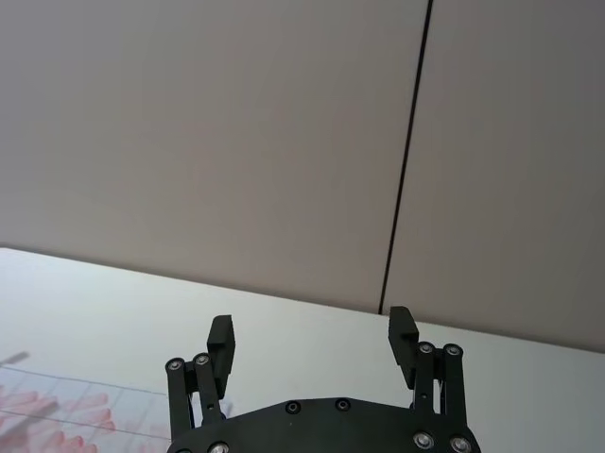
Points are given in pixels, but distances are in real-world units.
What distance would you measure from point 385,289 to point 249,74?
0.305 meters

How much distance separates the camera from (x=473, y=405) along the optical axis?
36.7cm

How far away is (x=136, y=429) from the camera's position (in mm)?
321

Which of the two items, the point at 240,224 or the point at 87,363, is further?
the point at 240,224

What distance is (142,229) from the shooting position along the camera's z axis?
0.513 metres

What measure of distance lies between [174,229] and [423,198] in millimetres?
323

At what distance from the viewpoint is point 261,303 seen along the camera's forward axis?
0.468 metres

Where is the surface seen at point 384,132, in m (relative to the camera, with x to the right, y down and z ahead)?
(0.087, -0.102, 0.402)

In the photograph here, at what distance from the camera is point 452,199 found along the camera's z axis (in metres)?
0.414

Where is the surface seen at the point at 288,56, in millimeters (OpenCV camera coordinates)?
(-16, -181, 392)

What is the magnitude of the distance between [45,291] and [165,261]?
145mm

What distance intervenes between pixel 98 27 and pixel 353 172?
0.333 m

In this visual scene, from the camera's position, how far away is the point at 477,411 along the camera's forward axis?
36.2 cm

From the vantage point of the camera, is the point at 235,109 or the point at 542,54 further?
the point at 235,109

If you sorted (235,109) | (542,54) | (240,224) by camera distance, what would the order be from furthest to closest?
(240,224), (235,109), (542,54)

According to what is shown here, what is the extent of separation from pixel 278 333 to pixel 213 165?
21.7cm

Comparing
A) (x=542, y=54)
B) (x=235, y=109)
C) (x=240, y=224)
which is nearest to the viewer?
(x=542, y=54)

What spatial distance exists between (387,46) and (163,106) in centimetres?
26.4

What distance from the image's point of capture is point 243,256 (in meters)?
0.496

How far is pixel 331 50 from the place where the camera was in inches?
14.98

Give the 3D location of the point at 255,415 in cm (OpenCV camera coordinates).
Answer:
(-1.4, 5.6, 10.8)

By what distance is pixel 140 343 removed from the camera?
0.400 meters

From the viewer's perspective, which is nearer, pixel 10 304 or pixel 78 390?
pixel 78 390
